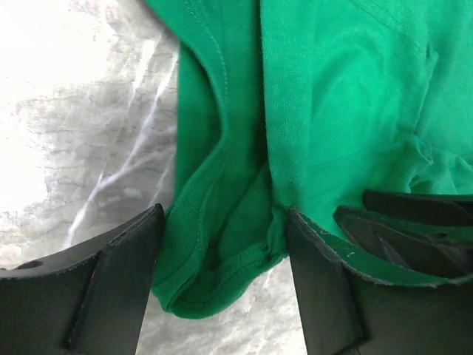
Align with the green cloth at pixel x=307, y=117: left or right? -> Right
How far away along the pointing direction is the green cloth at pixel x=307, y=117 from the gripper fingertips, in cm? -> 5.0 centimeters
